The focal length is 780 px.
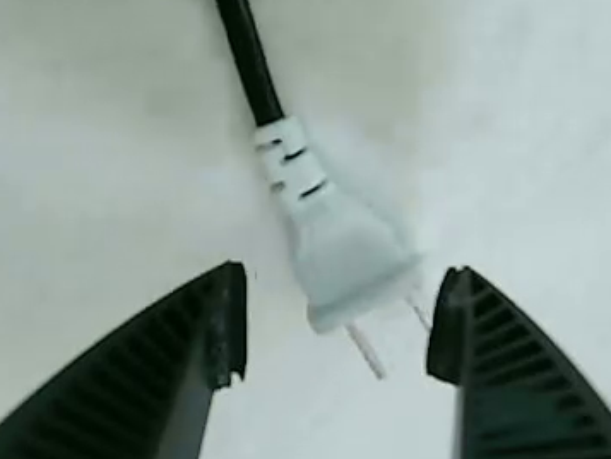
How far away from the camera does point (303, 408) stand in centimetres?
16.6

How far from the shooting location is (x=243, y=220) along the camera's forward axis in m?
0.143

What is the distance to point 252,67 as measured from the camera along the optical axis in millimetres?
127

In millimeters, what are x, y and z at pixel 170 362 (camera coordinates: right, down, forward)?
(-19, 18, 108)

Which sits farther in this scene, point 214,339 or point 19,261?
point 19,261

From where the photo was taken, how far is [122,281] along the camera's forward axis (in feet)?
0.490

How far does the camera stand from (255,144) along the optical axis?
13.5cm

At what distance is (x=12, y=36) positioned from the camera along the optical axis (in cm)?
12.5

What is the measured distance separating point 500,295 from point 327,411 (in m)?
0.059

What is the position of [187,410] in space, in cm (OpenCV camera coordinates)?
(-1.6, 2.5, 10.8)

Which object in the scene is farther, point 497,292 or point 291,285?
point 291,285

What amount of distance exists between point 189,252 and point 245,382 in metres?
0.033

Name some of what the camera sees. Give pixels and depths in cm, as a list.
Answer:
- white two-prong plug (334, 245): 14.4 cm

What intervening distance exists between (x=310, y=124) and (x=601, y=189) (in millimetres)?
54

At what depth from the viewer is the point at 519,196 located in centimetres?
14.3

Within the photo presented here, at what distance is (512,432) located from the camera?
93 mm

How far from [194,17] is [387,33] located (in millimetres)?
32
